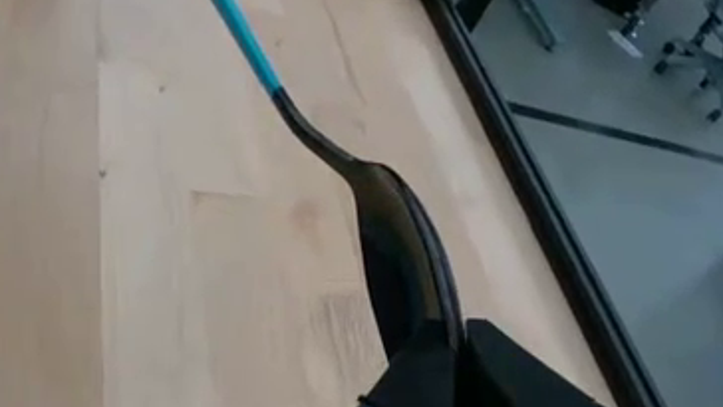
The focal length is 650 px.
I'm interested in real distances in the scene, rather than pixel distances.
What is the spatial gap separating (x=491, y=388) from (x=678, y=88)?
3.775 metres

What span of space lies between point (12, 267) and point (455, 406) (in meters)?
0.273

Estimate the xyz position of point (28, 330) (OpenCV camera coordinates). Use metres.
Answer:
(-0.142, 0.054, 0.277)

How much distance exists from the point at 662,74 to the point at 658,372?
7.065 ft

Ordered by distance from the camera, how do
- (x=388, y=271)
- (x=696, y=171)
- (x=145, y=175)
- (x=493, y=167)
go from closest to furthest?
1. (x=388, y=271)
2. (x=145, y=175)
3. (x=493, y=167)
4. (x=696, y=171)

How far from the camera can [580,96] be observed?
2788 mm

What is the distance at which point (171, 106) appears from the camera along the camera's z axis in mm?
403

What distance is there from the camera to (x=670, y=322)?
1970 mm

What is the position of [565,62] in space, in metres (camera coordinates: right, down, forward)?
(0.936, -0.645, 2.936)

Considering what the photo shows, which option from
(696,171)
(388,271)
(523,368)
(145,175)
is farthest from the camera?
(696,171)

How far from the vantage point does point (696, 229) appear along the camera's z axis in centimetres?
244.4

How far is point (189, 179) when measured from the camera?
14.61 inches

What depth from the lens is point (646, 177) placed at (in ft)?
8.364

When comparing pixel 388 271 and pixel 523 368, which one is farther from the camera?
pixel 388 271

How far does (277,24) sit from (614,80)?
289.8cm

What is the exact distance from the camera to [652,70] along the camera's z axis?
339.0 centimetres

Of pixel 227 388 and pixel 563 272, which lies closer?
pixel 227 388

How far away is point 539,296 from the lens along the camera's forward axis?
17.13 inches

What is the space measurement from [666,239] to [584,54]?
1.173 metres

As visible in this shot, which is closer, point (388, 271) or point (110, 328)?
point (388, 271)

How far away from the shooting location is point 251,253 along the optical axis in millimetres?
355

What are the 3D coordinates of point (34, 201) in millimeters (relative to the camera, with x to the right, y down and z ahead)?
(-159, -1, 320)

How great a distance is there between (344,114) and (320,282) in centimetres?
15.9
